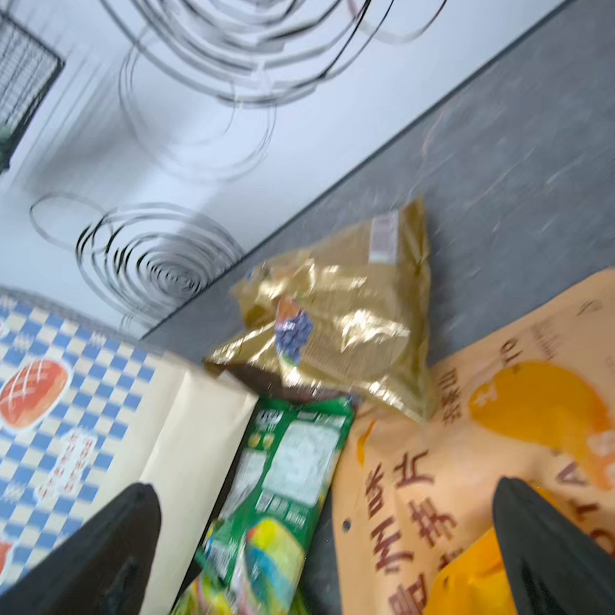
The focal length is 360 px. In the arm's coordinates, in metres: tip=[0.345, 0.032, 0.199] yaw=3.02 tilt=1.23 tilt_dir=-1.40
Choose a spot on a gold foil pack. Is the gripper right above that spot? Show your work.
Gold foil pack: at (334, 302)
Going straight down, the gripper lands at: (524, 543)
Offset right in the image ≈ -0.087 m
Offset up in the image ≈ 0.168 m
Image right, in the arm's axes = (cos(yaw), sin(yaw)) = (cos(3.02), sin(3.02)) = (-0.993, 0.121)
Image up, in the arm's axes = (-sin(yaw), cos(yaw)) = (-0.121, -0.993)
Move = offset right × image right + offset up × image up = -0.087 × (-0.993, 0.121) + 0.168 × (-0.121, -0.993) = (0.066, -0.177) m
Goal = tip + move = (0.345, 0.032) + (0.066, -0.177) = (0.411, -0.145) m
Length of the move = √(0.066² + (-0.177)²) = 0.189 m
Lined up (within 0.02 m)? 0.189 ≥ 0.02, so no
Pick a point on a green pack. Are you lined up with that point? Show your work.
Green pack: at (259, 533)
Going straight down, the gripper lands at: (524, 543)
Offset right in the image ≈ -0.180 m
Offset up in the image ≈ 0.013 m
Image right, in the arm's axes = (cos(yaw), sin(yaw)) = (cos(3.02), sin(3.02)) = (-0.993, 0.121)
Image up, in the arm's axes = (-sin(yaw), cos(yaw)) = (-0.121, -0.993)
Move = offset right × image right + offset up × image up = -0.180 × (-0.993, 0.121) + 0.013 × (-0.121, -0.993) = (0.177, -0.035) m
Goal = tip + move = (0.345, 0.032) + (0.177, -0.035) = (0.522, -0.003) m
Length of the move = √(0.177² + (-0.035)²) = 0.180 m
Lined up (within 0.02 m)? 0.180 ≥ 0.02, so no
